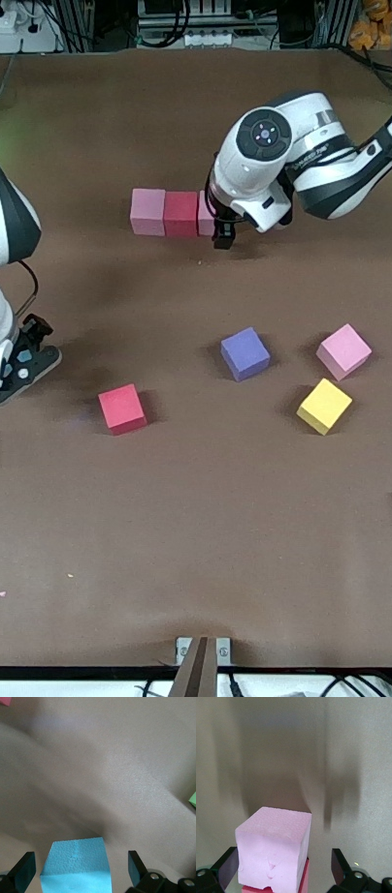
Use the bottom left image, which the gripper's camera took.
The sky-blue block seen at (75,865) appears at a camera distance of 13.5 cm.
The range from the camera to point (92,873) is 12.6 cm.
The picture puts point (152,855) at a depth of 19.3 cm.
